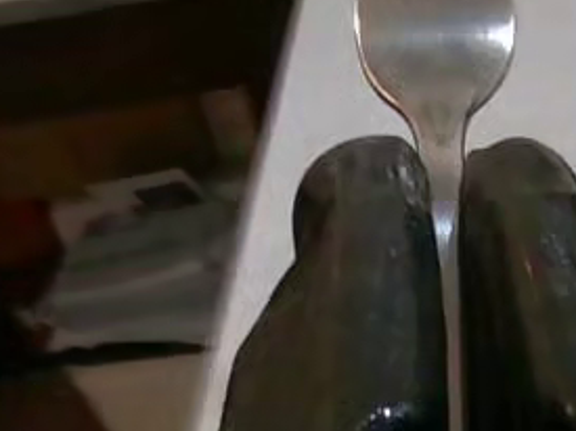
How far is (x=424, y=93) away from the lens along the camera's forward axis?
0.111 meters

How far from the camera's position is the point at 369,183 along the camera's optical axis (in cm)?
8.7

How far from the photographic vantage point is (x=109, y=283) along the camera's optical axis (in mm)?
1028

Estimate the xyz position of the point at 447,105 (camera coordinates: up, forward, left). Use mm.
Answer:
(15, 109, -21)

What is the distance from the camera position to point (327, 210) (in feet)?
0.277

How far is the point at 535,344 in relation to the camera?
0.064 m

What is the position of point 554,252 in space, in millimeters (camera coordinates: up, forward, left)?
(-3, 70, -22)

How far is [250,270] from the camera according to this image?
0.689ft

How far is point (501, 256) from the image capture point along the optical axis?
73 millimetres

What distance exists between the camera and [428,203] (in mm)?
91

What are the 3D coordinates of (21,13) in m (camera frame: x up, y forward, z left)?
(0.123, 0.522, 0.160)

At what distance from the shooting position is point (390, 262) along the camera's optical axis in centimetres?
7.2
